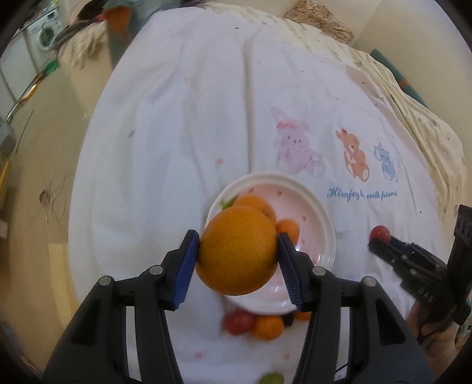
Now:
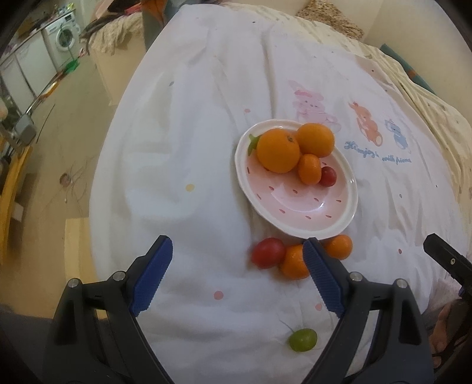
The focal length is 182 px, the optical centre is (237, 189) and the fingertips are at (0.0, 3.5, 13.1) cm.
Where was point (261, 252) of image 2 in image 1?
[233, 324]
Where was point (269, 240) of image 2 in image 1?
[240, 313]
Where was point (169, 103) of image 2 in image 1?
[129, 164]
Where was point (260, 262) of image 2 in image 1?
[233, 331]
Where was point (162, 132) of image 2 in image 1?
[124, 206]
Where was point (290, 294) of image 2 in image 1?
[261, 350]
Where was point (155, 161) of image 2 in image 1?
[120, 242]
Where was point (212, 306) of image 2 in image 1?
[193, 363]
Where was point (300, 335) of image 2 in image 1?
[269, 378]
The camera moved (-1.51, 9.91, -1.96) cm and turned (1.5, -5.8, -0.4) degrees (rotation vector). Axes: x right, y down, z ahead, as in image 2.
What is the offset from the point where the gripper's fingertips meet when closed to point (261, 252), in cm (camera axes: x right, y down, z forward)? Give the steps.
In image 1: (233, 324)
Lens distortion: too large to triangulate
Depth by eye ≈ 18.7 cm
Right of the camera ≈ 2.6 cm
Down from the camera ≈ 6.7 cm
Offset = (right, down, depth) − fingertips = (2.6, 6.7, 18.7) − (0.0, 3.5, 13.1) = (2.6, 3.2, 5.6) cm
Between the fingers? no
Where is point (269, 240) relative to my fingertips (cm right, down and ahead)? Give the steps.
In image 1: (240, 313)
Lens distortion: too large to triangulate
Depth by eye ≈ 19.5 cm
Right of the camera ≈ 3.5 cm
Down from the camera ≈ 5.6 cm
Offset = (right, down, depth) − fingertips = (3.5, 5.6, 19.5) − (0.0, 3.5, 13.1) = (3.5, 2.1, 6.4) cm
Between the fingers? no
